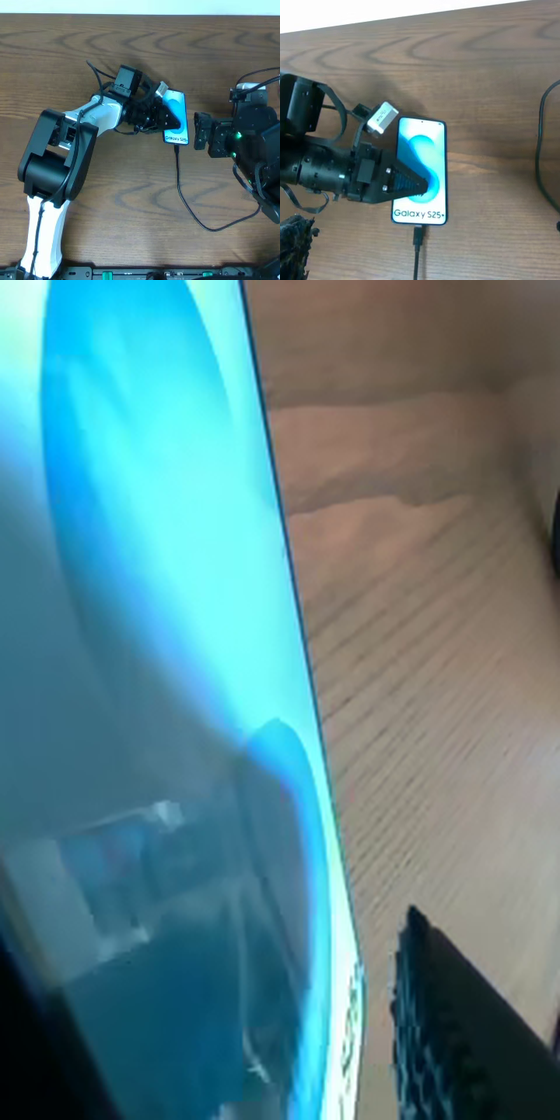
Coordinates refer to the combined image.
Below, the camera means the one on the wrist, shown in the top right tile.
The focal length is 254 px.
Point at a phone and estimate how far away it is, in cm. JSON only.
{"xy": [427, 151], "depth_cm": 38.5}
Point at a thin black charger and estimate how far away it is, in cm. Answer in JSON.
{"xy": [418, 238], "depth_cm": 33.8}
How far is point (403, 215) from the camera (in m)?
0.35
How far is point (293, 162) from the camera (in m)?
0.27
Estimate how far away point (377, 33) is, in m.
0.54
